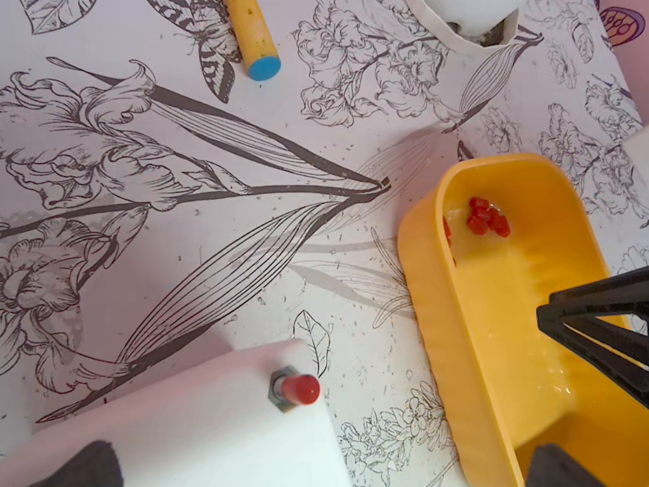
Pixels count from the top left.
Distance, the surface at (334, 145) to the surface at (297, 367) (inches)? Round it.

Roughly 8 inches.

The white box at pixel (213, 479) or the surface at (146, 172), farther from camera?

The surface at (146, 172).

Determine whether the surface at (12, 411) is located at a distance greater than 4 inches from the camera.

Yes.

From this vantage point, how far off is the surface at (297, 367) (inches)? Round it.

Roughly 6 inches.

For this image, determine the depth of the surface at (367, 396). Report lengths in inches. Round it.

Roughly 12 inches.

camera to the surface at (221, 271) distance pls
Report lengths in inches. Round it.

Roughly 11 inches.

Could you figure out which of the surface at (325, 386) and the surface at (334, 145) is farther away?

The surface at (334, 145).

